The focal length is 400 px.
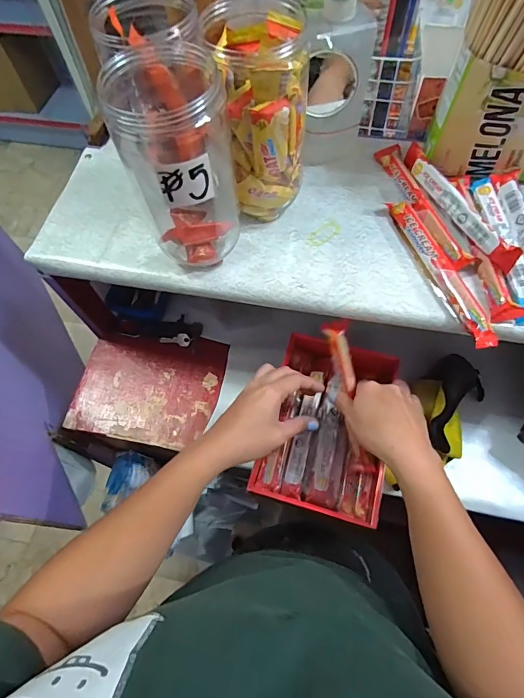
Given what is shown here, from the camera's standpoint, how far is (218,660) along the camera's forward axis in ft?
0.77

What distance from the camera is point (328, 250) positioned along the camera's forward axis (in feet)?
1.46

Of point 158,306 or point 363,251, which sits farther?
point 158,306

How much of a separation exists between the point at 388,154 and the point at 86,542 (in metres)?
0.53

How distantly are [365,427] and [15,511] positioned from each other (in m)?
0.35

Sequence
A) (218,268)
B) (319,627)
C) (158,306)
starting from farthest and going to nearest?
(158,306) → (218,268) → (319,627)

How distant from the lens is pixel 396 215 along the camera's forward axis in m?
0.45

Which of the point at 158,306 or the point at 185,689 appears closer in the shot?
the point at 185,689

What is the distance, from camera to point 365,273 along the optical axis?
1.409ft

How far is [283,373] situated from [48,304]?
28.88 inches

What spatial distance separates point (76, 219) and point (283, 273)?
26.3cm

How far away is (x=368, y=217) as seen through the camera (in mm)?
463

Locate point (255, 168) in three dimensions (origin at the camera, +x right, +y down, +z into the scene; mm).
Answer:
(-6, -177, 386)

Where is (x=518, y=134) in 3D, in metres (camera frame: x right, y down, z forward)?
(0.261, -0.219, 0.401)

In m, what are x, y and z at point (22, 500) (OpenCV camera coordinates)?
(-0.243, 0.154, 0.418)

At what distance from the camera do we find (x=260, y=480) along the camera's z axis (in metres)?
0.50

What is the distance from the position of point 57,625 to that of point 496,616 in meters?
0.34

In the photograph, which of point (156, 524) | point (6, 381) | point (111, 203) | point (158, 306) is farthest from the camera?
point (158, 306)

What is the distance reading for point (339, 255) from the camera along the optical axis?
442 millimetres

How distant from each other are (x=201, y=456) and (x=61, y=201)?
0.36 m

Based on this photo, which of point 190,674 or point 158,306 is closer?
point 190,674

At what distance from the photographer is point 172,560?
0.79 meters

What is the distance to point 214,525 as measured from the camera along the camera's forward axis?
74.0 cm
